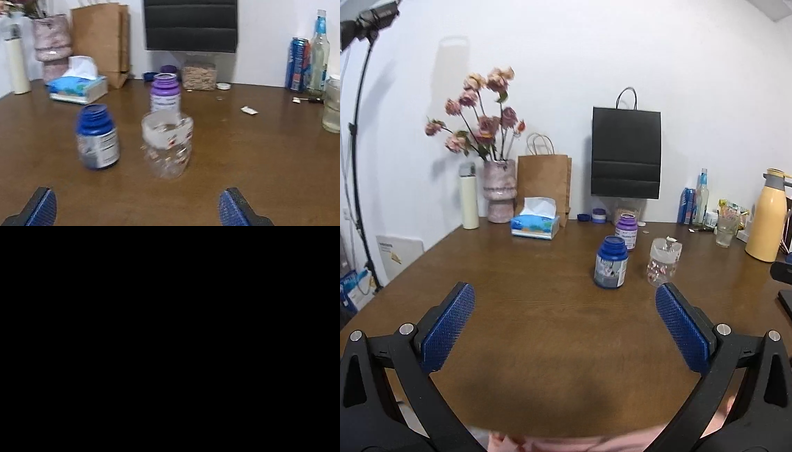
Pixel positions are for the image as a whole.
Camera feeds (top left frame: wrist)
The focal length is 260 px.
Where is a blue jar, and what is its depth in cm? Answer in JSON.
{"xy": [96, 137], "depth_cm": 39.0}
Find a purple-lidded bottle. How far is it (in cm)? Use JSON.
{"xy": [164, 95], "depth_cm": 52.8}
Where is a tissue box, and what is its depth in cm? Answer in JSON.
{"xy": [78, 87], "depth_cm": 66.5}
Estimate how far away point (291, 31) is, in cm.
65.5
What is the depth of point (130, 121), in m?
0.578
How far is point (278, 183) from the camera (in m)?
0.351
